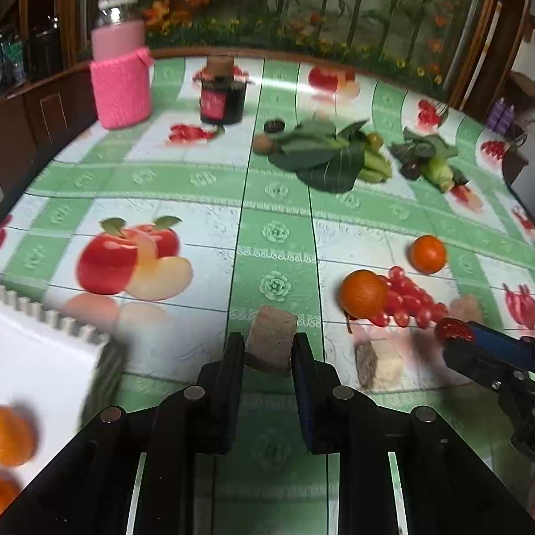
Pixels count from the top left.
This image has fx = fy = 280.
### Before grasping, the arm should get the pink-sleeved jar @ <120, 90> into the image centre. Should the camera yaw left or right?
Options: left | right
left

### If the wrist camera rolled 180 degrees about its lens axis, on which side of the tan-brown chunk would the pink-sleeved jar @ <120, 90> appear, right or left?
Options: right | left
right

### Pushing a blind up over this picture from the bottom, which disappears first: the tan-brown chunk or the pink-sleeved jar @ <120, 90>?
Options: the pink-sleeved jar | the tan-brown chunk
the tan-brown chunk

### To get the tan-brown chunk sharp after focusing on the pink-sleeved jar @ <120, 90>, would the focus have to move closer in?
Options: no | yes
yes

